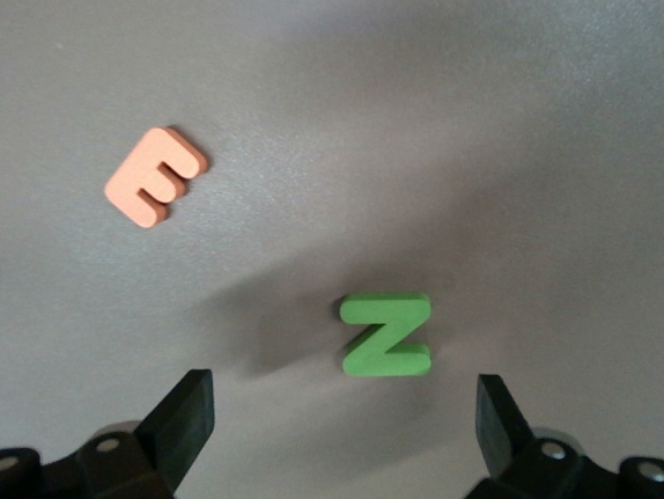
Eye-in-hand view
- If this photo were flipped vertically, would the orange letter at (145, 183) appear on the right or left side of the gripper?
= left
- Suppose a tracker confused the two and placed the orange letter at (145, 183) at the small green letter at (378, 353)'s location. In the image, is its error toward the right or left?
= right
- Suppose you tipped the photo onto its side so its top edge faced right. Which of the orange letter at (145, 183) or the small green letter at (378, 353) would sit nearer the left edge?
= the small green letter
